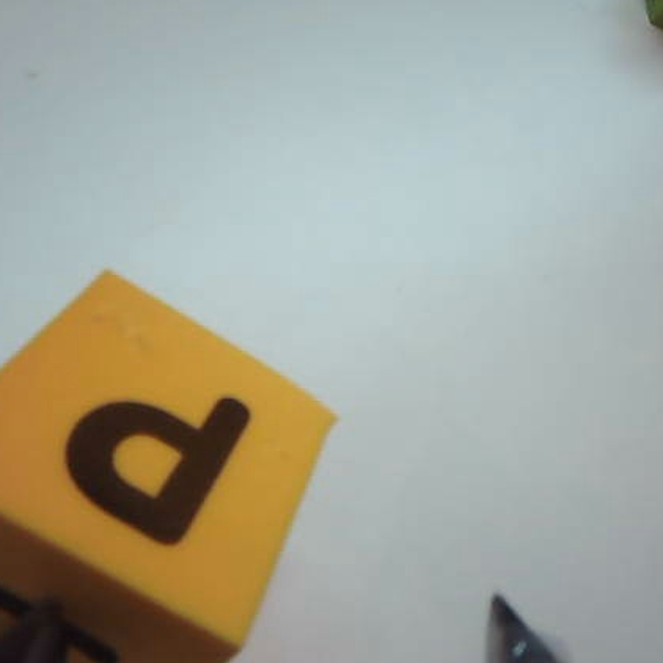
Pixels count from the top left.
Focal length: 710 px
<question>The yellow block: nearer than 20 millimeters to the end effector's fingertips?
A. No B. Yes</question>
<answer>A</answer>
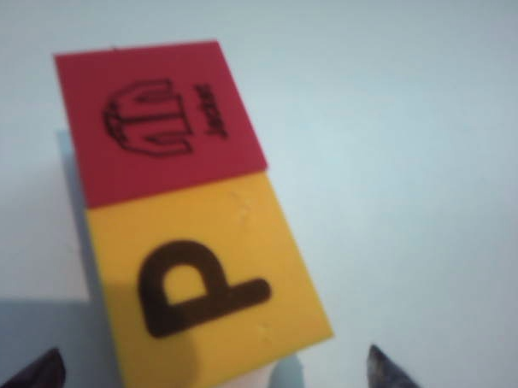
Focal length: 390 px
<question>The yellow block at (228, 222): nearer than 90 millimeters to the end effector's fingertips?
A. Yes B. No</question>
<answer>A</answer>
